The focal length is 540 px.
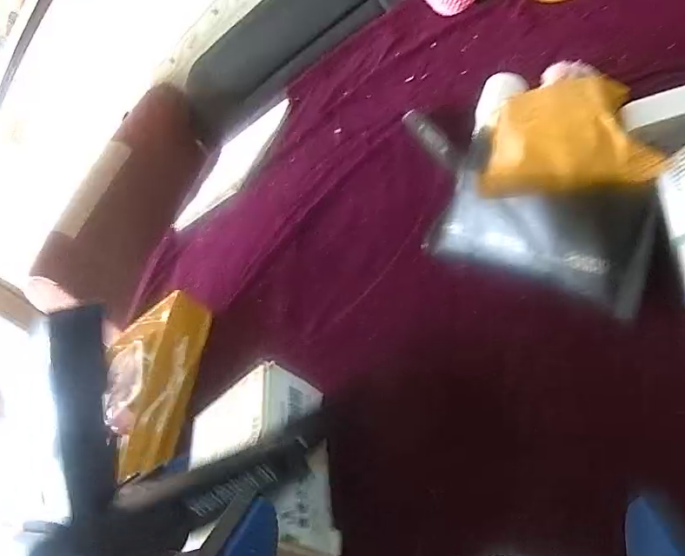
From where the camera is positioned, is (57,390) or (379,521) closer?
(57,390)

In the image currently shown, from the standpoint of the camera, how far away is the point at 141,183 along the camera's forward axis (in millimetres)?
1711

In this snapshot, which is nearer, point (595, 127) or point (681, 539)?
point (681, 539)

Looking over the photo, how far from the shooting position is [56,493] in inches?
6.52

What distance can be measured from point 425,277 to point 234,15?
1.802 meters

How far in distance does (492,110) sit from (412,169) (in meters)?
0.080

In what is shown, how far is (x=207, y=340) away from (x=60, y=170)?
2.442 meters

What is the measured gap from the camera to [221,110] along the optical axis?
1.752m

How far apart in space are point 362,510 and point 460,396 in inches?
2.67

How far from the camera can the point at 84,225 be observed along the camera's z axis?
152.1cm

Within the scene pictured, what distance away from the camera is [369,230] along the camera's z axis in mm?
357

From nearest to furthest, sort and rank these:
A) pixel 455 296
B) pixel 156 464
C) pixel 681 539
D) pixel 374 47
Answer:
1. pixel 681 539
2. pixel 455 296
3. pixel 156 464
4. pixel 374 47

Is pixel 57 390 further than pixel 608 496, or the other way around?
pixel 57 390

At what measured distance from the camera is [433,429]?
0.714 ft

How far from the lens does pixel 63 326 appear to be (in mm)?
181

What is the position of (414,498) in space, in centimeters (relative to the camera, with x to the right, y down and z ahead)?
(2.7, 8.9, 20.4)

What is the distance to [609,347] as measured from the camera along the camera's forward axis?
0.578ft

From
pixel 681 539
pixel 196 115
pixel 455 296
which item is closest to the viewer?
pixel 681 539

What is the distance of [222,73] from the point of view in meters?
1.696

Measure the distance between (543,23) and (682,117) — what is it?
0.242 meters

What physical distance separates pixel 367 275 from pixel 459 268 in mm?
75

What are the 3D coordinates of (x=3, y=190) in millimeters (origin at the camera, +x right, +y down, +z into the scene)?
(-1928, -558, 2562)

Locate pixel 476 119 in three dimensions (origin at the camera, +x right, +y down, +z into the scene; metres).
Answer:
(0.078, -0.098, 0.310)
